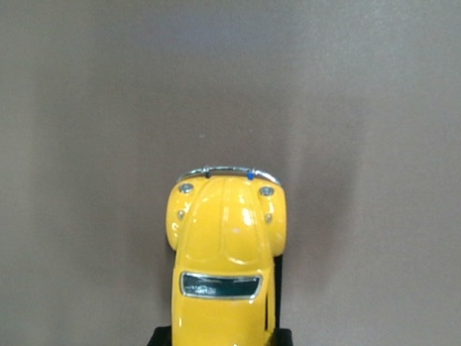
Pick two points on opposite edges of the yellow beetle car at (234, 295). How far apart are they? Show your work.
Real size ≈ 3.8 cm
Edges: (172, 295), (277, 295)
Apparent size = 277 − 172 = 105 px
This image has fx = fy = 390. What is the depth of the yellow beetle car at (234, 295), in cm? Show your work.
Depth = focal length × real size / apparent size = 390 × 3.8 / 105 = 14.1 cm
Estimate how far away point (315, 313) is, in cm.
17.4
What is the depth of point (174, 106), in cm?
16.5
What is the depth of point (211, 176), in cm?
15.7
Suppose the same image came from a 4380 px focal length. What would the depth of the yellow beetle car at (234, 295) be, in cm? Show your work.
Depth = focal length × real size / apparent size = 4380 × 3.8 / 105 = 158.5 cm
